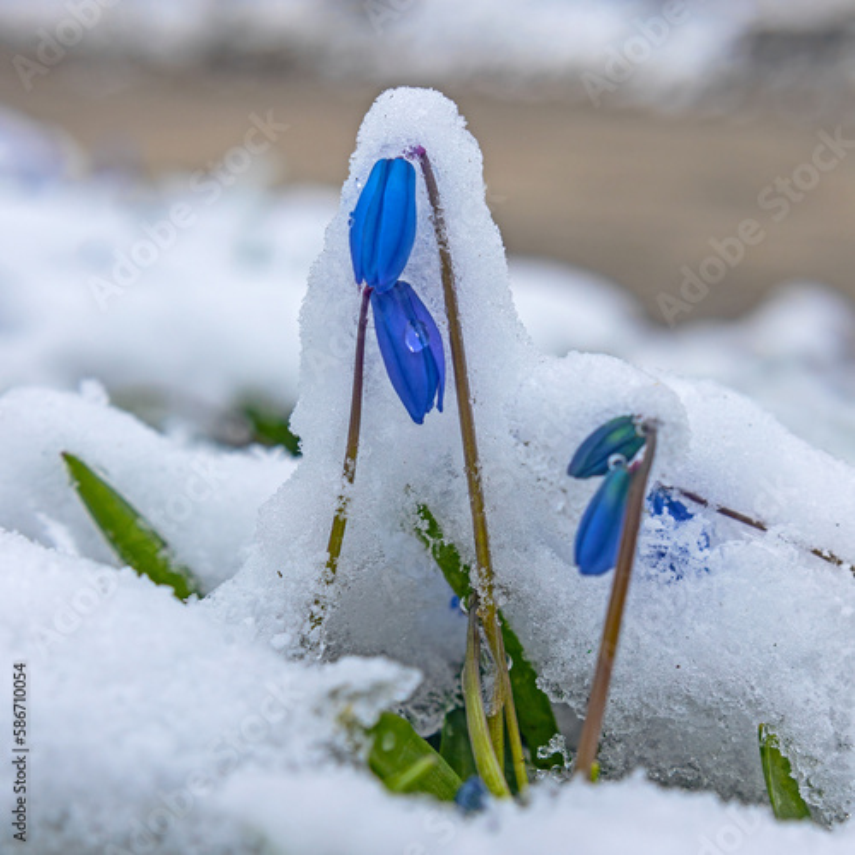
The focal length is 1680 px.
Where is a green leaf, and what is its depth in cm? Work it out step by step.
Pixel: (522, 669)
Endpoints: (419, 505), (560, 765)
Apparent size = sqrt((560 - 419)^2 + (765 - 505)^2) = 296 px
Actual size ≈ 3.9 cm
Depth = focal length * actual size / apparent size = 1680 * 3.9 / 296 = 22.1 cm
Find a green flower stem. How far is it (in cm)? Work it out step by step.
Pixel: (476, 483)
Endpoints: (419, 149), (522, 790)
Apparent size = sqrt((522 - 419)^2 + (790 - 149)^2) = 649 px
Actual size ≈ 7.9 cm
Depth = focal length * actual size / apparent size = 1680 * 7.9 / 649 = 20.4 cm
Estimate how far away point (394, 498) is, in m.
0.217
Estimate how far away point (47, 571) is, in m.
0.207
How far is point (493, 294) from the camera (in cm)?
21.1
